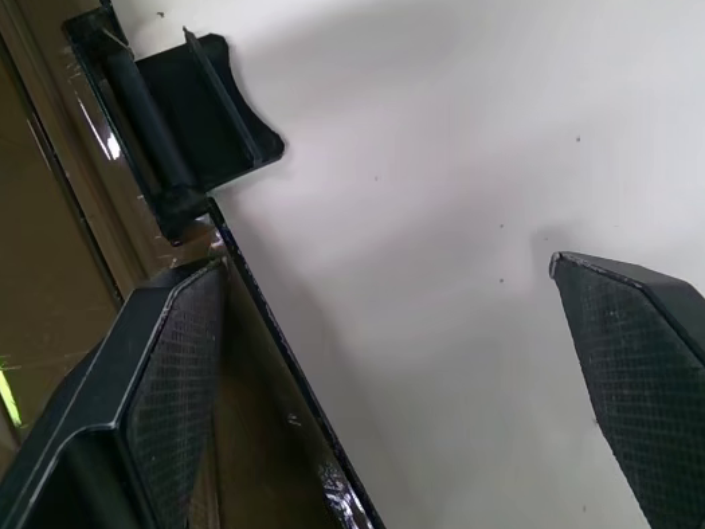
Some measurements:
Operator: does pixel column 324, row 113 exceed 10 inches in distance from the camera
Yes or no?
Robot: No.
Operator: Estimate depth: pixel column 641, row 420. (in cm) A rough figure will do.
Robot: Approx. 8 centimeters.
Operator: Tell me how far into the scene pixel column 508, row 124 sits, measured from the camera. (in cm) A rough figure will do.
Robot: Approx. 12 centimeters.
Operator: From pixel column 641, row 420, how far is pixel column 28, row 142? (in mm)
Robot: Approx. 118 millimeters.
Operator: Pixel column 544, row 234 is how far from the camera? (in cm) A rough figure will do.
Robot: Approx. 12 centimeters.
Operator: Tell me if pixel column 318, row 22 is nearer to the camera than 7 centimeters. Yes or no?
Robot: No.
